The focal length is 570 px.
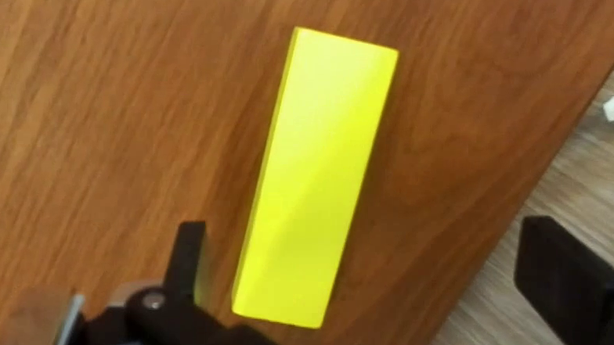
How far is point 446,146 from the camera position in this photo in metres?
0.190

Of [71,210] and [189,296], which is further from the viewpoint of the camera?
[71,210]

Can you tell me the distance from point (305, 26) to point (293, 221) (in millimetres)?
59

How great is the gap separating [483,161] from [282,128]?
71 millimetres

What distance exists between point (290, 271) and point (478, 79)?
85mm

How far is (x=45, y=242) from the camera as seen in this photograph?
0.605 ft

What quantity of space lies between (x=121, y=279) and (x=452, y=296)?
11.4cm

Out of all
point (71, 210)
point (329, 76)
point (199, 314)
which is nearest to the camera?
point (199, 314)

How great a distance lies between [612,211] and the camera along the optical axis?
0.611ft

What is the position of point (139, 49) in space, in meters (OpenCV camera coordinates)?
(-0.051, -0.037, 0.171)

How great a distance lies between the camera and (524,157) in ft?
0.634

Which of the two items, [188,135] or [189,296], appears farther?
[188,135]

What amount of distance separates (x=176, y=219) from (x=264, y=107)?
0.047 meters

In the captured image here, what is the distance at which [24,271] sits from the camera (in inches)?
7.34

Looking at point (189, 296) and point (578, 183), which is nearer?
point (189, 296)

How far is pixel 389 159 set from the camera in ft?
0.621

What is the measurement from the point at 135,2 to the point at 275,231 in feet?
0.261

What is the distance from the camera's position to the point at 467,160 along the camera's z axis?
192 millimetres

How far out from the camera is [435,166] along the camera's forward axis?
0.191 metres

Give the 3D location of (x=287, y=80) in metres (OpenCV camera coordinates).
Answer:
(-0.006, -0.026, 0.162)

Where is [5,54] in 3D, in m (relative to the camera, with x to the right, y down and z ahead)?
(-0.090, -0.035, 0.167)

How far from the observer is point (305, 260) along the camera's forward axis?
0.176 m

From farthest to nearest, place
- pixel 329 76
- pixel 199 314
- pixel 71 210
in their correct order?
pixel 71 210 > pixel 329 76 > pixel 199 314
